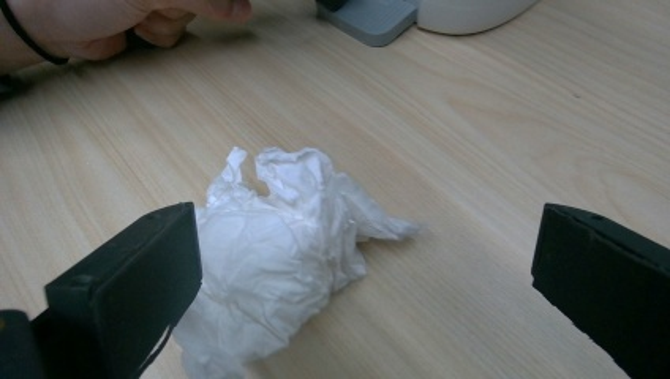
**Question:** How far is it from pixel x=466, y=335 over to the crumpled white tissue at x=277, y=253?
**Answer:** roughly 0.09 m

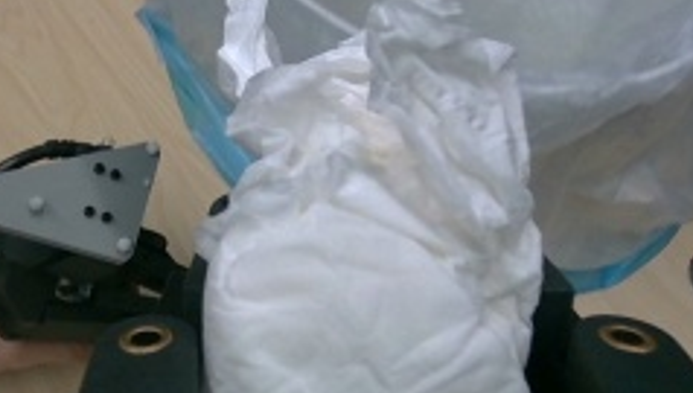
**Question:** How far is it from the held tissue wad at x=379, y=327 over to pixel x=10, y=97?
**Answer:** roughly 0.48 m

